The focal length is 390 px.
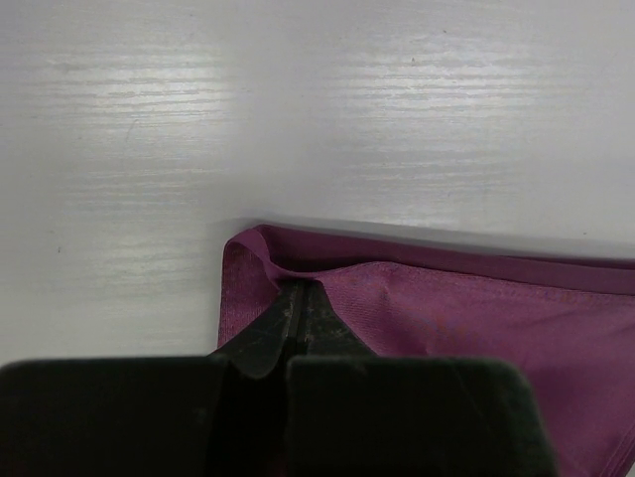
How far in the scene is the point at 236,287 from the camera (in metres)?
0.152

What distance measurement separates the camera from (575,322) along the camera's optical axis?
0.587 ft

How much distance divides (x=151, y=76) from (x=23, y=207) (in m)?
0.066

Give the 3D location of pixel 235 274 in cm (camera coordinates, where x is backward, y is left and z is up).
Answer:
(-15.1, 3.3, -1.2)

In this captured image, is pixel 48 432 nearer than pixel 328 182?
Yes

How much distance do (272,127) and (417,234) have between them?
2.85 inches

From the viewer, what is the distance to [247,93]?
0.131m

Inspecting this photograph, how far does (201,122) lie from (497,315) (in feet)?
0.475

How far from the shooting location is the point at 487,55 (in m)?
0.137

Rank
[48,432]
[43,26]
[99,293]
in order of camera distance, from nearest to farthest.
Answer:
[48,432] → [43,26] → [99,293]

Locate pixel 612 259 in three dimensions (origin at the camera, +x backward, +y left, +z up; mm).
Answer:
(-181, -138, -7)

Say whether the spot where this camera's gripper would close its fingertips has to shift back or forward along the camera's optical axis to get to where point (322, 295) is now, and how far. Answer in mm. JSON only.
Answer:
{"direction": "back", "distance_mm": 26}

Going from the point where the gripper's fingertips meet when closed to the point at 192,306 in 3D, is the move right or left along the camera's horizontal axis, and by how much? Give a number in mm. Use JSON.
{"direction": "left", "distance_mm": 47}

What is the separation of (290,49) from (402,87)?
4.1cm

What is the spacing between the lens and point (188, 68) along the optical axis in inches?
4.95

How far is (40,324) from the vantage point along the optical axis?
154 millimetres

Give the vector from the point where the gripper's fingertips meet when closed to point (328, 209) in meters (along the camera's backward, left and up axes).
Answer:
(-0.002, -0.009, 0.030)

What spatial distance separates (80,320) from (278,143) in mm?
107

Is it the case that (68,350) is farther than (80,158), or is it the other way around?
(68,350)

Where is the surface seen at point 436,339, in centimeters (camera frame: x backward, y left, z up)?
(-17.3, -5.2, -4.2)

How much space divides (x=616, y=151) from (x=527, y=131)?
4.3 centimetres

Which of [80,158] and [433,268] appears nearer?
[80,158]

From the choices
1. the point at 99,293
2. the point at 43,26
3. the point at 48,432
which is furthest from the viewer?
the point at 99,293

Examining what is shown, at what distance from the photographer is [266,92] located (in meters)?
0.132

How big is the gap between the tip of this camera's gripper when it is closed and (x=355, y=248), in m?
0.025

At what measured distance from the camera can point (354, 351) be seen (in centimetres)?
8.1

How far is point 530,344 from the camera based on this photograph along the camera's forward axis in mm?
181
